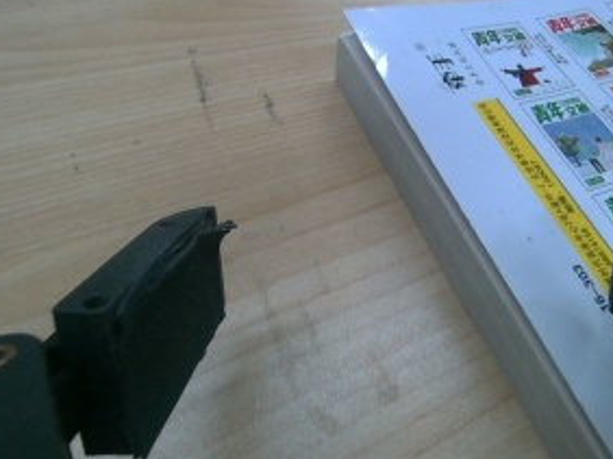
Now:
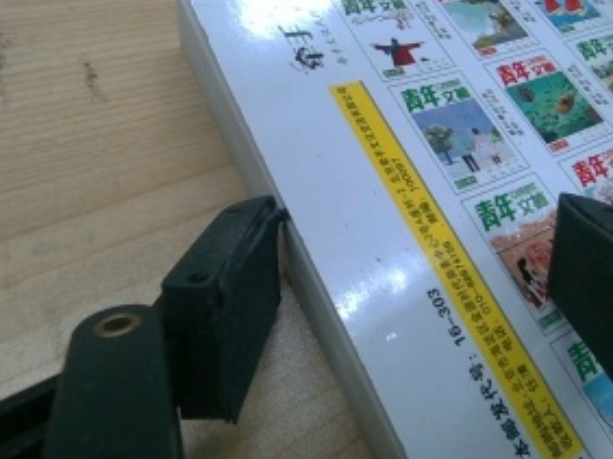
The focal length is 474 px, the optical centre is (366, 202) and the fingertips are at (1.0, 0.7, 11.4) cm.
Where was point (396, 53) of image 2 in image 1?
[523, 76]
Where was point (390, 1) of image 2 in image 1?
[512, 33]
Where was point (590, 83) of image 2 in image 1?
out of view
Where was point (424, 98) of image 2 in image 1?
[551, 113]
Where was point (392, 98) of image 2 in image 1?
[524, 113]
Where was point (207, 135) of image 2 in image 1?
[363, 149]
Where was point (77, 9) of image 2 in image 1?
[254, 54]
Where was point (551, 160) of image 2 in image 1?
out of view
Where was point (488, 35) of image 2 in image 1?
[600, 60]
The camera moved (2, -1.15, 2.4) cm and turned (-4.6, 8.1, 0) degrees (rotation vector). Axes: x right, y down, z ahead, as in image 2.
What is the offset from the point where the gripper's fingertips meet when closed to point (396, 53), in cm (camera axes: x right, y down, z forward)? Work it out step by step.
Match in image 1: (523, 76)
Lens distortion: small
Corrected for the turn = (523, 76) rotated by (4.6, -8.1, 0) degrees = (454, 40)
Shift in x = 454 - 396 = 58 px
Pixels from centre = 454 - 366 = 88 px
Depth = (focal length · move right - pixels from centre · move ahead) / shift = (474 · 2 - 88 · 2.4) / 58 = (948 - 211.2) / 58 = 736.8 / 58 = 12.7 cm
Right of the camera = (x - centre x) · depth / focal length = (396 - 366) · 12.7 / 474 = 0.8 cm
Down from the camera = (y - centre y) · depth / focal length = (53 - 202) · 12.7 / 474 = -4.0 cm
From the fingertips = (right, down, depth) - fingertips = (0.8, -4.0, 12.7) - (1.0, 0.7, 11.4) = (-0.2, -4.7, 1.3) cm
Between the fingers? no
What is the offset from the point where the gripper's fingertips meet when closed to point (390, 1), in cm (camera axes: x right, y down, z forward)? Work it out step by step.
Match in image 1: (512, 33)
Lens distortion: small
Corrected for the turn = (512, 33) rotated by (4.6, -8.1, 0) degrees = (445, -5)
Shift in x = 445 - 390 = 55 px
Pixels from centre = 445 - 366 = 79 px
Depth = (focal length · move right - pixels from centre · move ahead) / shift = (474 · 2 - 79 · 2.4) / 55 = (948 - 189.6) / 55 = 758.4 / 55 = 13.8 cm
Right of the camera = (x - centre x) · depth / focal length = (390 - 366) · 13.8 / 474 = 0.7 cm
Down from the camera = (y - centre y) · depth / focal length = (1 - 202) · 13.8 / 474 = -5.9 cm
From the fingertips = (right, down, depth) - fingertips = (0.7, -5.9, 13.8) - (1.0, 0.7, 11.4) = (-0.3, -6.6, 2.4) cm
Between the fingers? no
